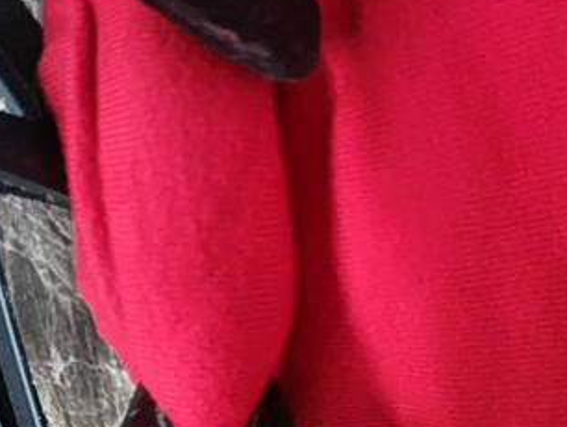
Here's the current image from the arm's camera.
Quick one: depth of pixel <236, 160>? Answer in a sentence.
In this image, the depth of pixel <236, 160> is roughly 0.073 metres.
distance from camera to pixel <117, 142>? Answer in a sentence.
From the viewpoint of this photo, pixel <117, 142> is 0.071 metres away.
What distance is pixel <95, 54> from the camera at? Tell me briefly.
The range from the camera to pixel <95, 54> is 0.075 metres.
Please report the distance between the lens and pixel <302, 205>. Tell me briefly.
The z-distance from the camera to pixel <302, 205> is 0.085 metres.
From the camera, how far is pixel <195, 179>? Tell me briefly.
In camera coordinates, pixel <195, 179> has a depth of 0.071 metres.
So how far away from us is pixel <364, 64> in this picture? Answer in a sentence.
The distance between the camera and pixel <364, 64> comes out to 0.079 metres.
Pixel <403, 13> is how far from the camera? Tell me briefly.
Pixel <403, 13> is at a depth of 0.075 metres.
